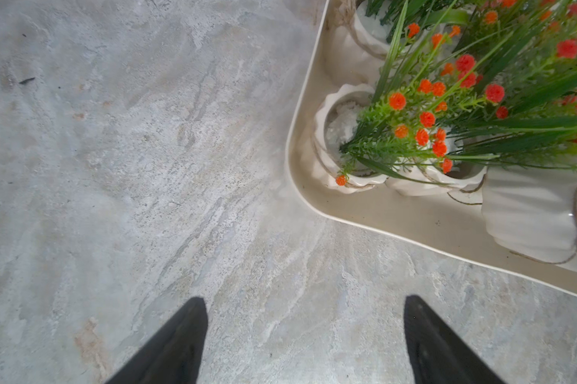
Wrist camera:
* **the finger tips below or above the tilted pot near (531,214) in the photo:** below
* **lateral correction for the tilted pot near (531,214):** right
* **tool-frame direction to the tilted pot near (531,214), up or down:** down
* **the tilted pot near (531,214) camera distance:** 197 millimeters
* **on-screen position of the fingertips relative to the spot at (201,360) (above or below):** above
